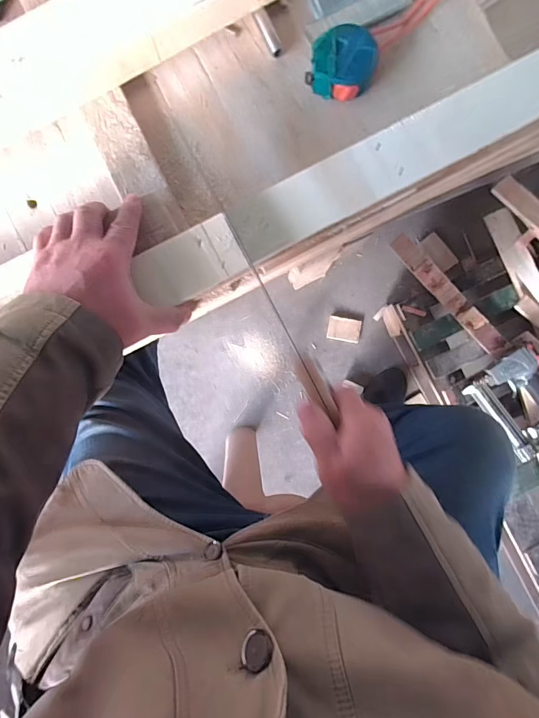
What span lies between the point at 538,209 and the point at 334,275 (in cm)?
47.6

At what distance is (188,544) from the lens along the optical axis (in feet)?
1.318

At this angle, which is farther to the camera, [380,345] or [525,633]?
[380,345]

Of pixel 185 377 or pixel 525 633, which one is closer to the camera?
pixel 525 633

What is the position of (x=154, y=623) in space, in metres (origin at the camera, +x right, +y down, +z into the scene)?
(-0.079, 0.182, 0.268)

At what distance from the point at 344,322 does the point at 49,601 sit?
0.819m

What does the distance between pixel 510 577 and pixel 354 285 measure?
839mm

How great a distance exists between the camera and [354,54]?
400 mm

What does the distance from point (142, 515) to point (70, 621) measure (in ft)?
0.370

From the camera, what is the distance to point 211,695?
21.4 cm

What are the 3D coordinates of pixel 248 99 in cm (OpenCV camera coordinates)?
(-2.3, -28.6, 42.8)

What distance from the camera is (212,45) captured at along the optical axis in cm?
43.1

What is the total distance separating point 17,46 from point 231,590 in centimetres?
52.5

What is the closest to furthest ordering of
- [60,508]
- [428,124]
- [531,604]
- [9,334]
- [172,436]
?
[9,334]
[428,124]
[60,508]
[172,436]
[531,604]

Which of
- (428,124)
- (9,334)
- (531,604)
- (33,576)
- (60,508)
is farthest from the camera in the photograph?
(531,604)

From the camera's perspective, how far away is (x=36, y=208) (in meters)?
0.419

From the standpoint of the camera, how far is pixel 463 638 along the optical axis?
0.299 metres

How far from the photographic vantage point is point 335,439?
0.329 meters

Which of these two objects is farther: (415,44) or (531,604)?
(531,604)

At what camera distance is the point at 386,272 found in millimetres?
1035

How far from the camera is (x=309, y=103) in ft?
1.406

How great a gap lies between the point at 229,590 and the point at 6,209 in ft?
1.423

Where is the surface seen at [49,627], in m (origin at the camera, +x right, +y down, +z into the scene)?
(-0.219, 0.268, 0.387)
